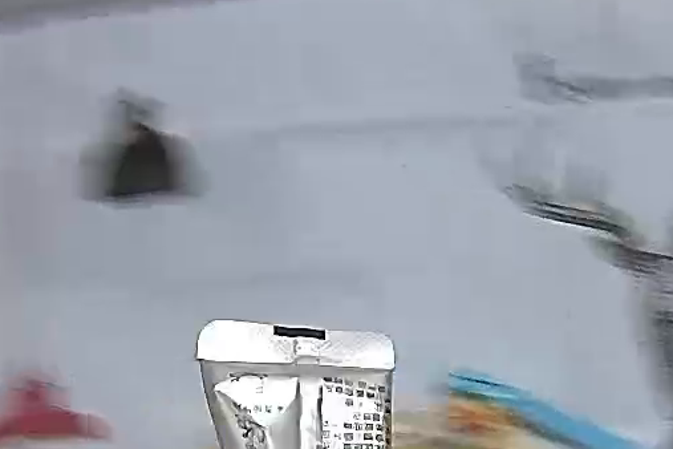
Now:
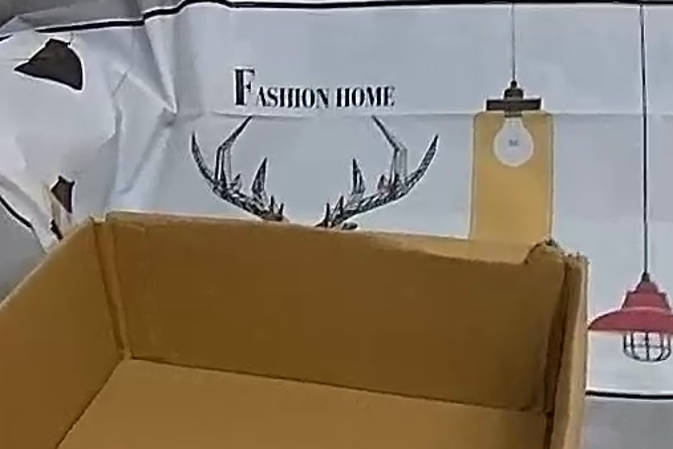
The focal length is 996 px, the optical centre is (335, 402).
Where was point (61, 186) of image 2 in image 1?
out of view
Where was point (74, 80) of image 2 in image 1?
out of view
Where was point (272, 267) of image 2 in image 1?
out of view
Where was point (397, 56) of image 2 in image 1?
out of view
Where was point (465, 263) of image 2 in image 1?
out of view
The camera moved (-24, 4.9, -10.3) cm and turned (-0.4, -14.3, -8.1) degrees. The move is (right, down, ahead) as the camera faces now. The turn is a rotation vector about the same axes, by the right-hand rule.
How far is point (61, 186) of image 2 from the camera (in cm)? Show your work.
In image 1: out of view, so can't triangulate
Estimated depth ~ 66.6 cm
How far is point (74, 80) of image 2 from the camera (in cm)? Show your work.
In image 1: out of view, so can't triangulate
Estimated depth ~ 73.3 cm
